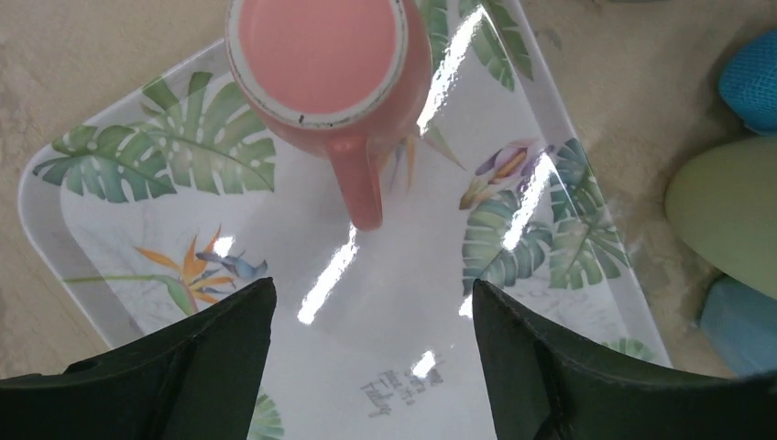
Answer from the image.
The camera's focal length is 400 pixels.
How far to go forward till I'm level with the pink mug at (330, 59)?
The pink mug at (330, 59): 3.8 cm.
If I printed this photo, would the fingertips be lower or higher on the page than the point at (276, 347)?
The fingertips are higher in the photo.
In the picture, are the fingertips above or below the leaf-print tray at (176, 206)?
The fingertips appear below the leaf-print tray at (176, 206) in the picture.
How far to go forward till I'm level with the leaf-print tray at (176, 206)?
The leaf-print tray at (176, 206): 8.6 cm.
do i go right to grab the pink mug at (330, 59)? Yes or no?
no
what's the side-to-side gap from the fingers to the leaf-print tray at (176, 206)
Roughly 12.5 cm left.
